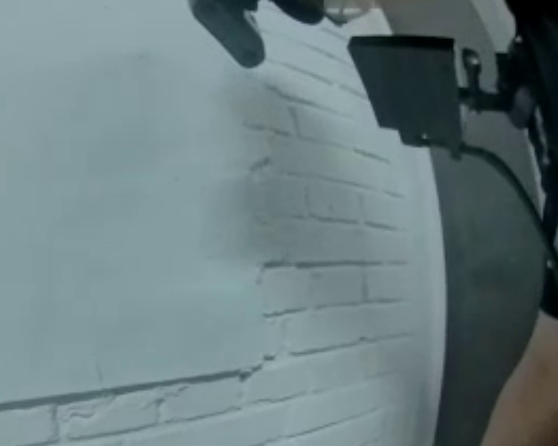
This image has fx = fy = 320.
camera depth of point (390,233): 627 mm
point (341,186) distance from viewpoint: 560 mm
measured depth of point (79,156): 309 mm
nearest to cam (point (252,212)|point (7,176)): point (7,176)
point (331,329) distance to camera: 493 mm
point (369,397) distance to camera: 537 mm
